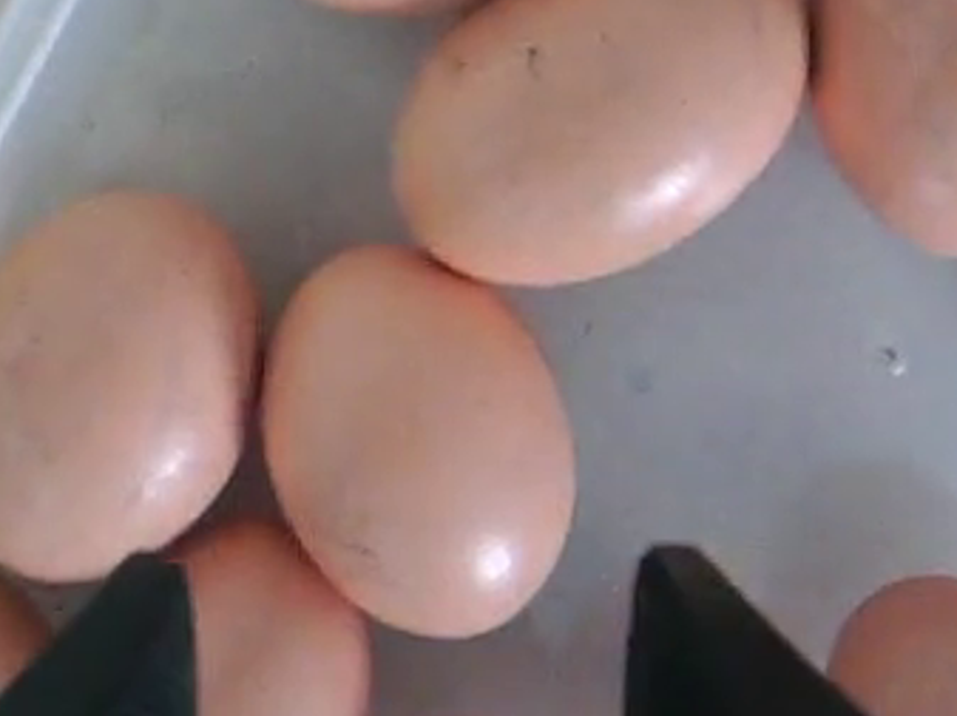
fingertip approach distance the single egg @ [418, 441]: 2.2 in.
